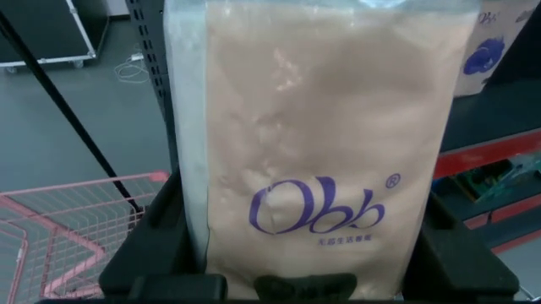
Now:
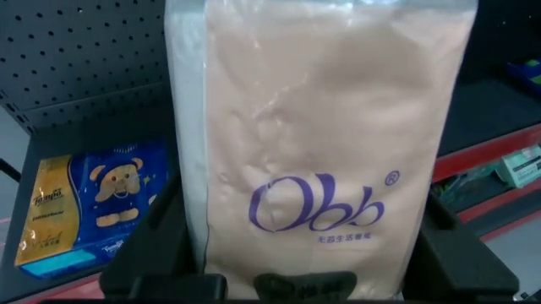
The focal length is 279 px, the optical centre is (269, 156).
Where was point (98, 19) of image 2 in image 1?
out of view
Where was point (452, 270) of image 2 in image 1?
on the gripper
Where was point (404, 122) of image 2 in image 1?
moved
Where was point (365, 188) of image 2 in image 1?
moved
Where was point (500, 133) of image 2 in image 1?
out of view
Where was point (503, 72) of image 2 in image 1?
out of view
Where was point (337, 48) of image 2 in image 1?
moved
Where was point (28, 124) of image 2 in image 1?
[158, 86]
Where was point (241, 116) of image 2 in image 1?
moved
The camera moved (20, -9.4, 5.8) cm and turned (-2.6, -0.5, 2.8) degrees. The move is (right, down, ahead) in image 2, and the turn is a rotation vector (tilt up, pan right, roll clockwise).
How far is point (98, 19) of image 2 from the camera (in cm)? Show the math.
In image 1: out of view, so can't triangulate
Estimated depth ≈ 41.2 cm
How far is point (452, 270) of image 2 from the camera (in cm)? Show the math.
In image 1: it moves with the camera, so can't triangulate
Estimated depth ≈ 7.4 cm
